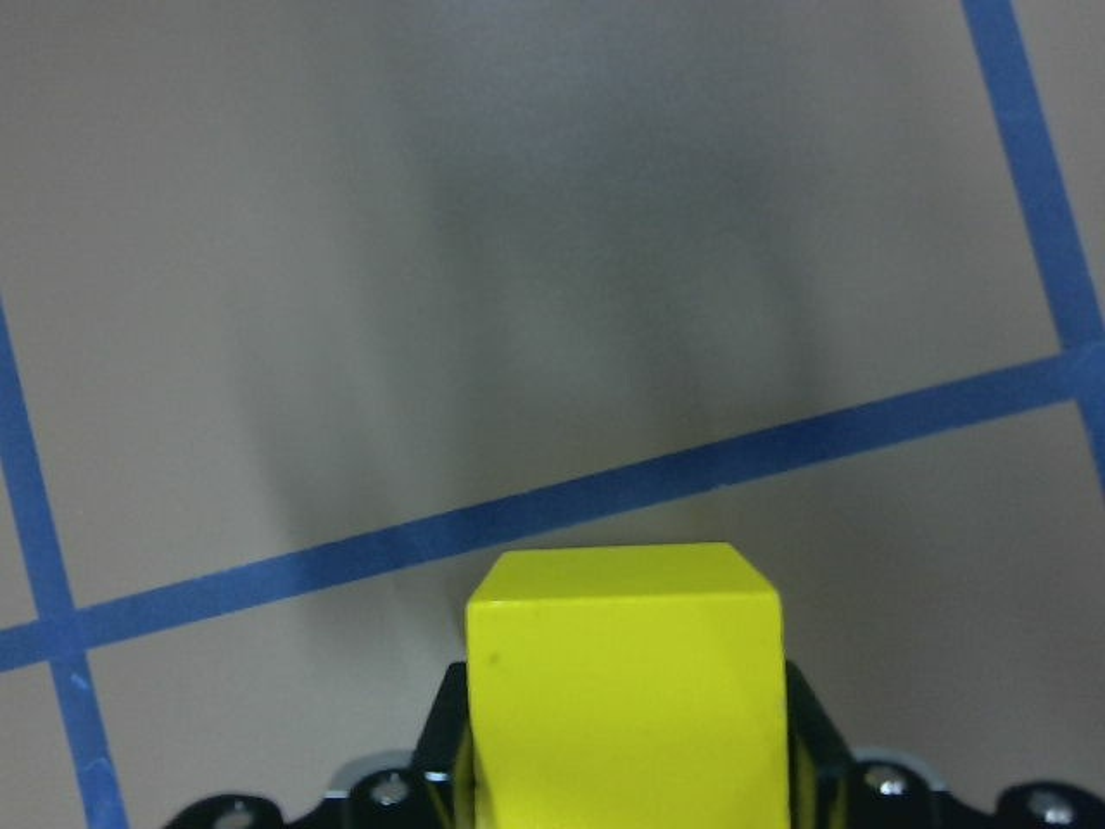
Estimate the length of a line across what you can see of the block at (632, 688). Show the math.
True size ≈ 4.9 cm
Opposite edges: (470, 692), (784, 685)
Apparent size = √((784 − 470)² + (692 − 685)²) = 314 px
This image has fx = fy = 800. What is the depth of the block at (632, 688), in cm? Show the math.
Distance = focal length × true size ÷ apparent size = 800 × 4.9 ÷ 314 = 12.5 cm
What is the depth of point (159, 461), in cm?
18.8
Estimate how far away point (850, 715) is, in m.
0.171
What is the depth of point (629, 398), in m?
0.177
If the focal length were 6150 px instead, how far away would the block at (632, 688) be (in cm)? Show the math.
Distance = focal length × true size ÷ apparent size = 6150 × 4.9 ÷ 314 = 96.0 cm
